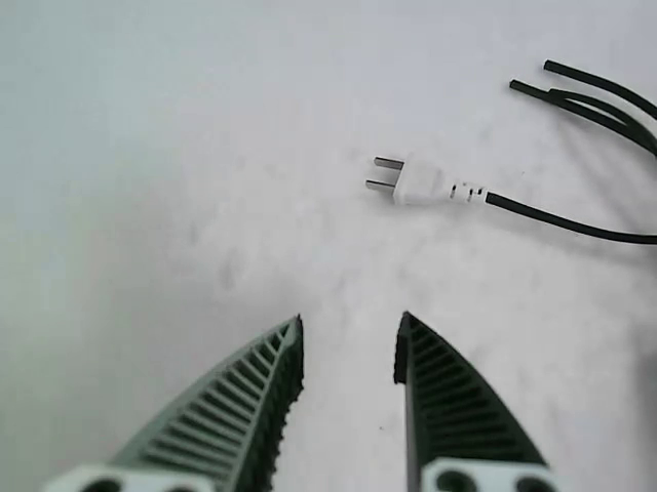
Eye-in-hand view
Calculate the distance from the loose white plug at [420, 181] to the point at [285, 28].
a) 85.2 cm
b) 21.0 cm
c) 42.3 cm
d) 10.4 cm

d) 10.4 cm

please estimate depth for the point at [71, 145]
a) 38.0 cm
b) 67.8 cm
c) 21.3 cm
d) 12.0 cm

c) 21.3 cm

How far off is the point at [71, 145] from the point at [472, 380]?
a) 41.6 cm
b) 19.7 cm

b) 19.7 cm

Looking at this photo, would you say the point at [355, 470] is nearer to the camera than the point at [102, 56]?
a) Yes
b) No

a) Yes

